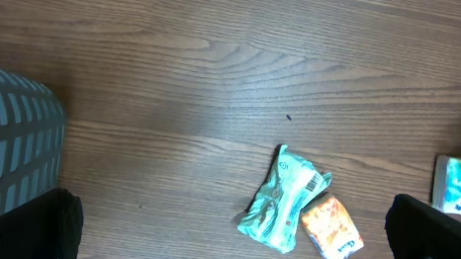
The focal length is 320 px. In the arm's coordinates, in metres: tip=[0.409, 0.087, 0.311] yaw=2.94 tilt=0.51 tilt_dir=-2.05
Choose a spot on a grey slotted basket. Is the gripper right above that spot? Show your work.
Grey slotted basket: pixel (10, 120)
Going straight down, the gripper lands at: (193, 128)
Gap right in the picture: about -0.131 m
Gap up in the picture: about 0.019 m
Picture right, in the arm's axes = (cos(yaw), sin(yaw)) = (cos(2.94), sin(2.94)) = (-0.980, 0.200)
Picture up, in the arm's axes = (-sin(yaw), cos(yaw)) = (-0.200, -0.980)
Move = gap right * picture right + gap up * picture up = -0.131 * (-0.980, 0.200) + 0.019 * (-0.200, -0.980) = (0.125, -0.045) m
New position = tip + move = (0.409, 0.087) + (0.125, -0.045) = (0.534, 0.042) m
Length of the move = sqrt(0.125^2 + (-0.045)^2) = 0.133 m
Lined up (within 0.02 m)? 0.133 >= 0.02, so no
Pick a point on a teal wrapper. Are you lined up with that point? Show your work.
Teal wrapper: pixel (294, 184)
Going straight down, the gripper lands at: (193, 128)
Gap right in the picture: about 0.124 m
Gap up in the picture: about -0.067 m
Picture right, in the arm's axes = (cos(yaw), sin(yaw)) = (cos(2.94), sin(2.94)) = (-0.980, 0.200)
Picture up, in the arm's axes = (-sin(yaw), cos(yaw)) = (-0.200, -0.980)
Move = gap right * picture right + gap up * picture up = 0.124 * (-0.980, 0.200) + (-0.067) * (-0.200, -0.980) = (-0.108, 0.090) m
New position = tip + move = (0.409, 0.087) + (-0.108, 0.090) = (0.301, 0.177) m
Length of the move = sqrt((-0.108)^2 + 0.090^2) = 0.141 m
Lined up (within 0.02 m)? 0.141 >= 0.02, so no
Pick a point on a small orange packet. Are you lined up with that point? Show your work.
Small orange packet: pixel (326, 221)
Going straight down, the gripper lands at: (193, 128)
Gap right in the picture: about 0.168 m
Gap up in the picture: about -0.116 m
Picture right, in the arm's axes = (cos(yaw), sin(yaw)) = (cos(2.94), sin(2.94)) = (-0.980, 0.200)
Picture up, in the arm's axes = (-sin(yaw), cos(yaw)) = (-0.200, -0.980)
Move = gap right * picture right + gap up * picture up = 0.168 * (-0.980, 0.200) + (-0.116) * (-0.200, -0.980) = (-0.141, 0.147) m
New position = tip + move = (0.409, 0.087) + (-0.141, 0.147) = (0.268, 0.234) m
Length of the move = sqrt((-0.141)^2 + 0.147^2) = 0.204 m
Lined up (within 0.02 m)? 0.204 >= 0.02, so no
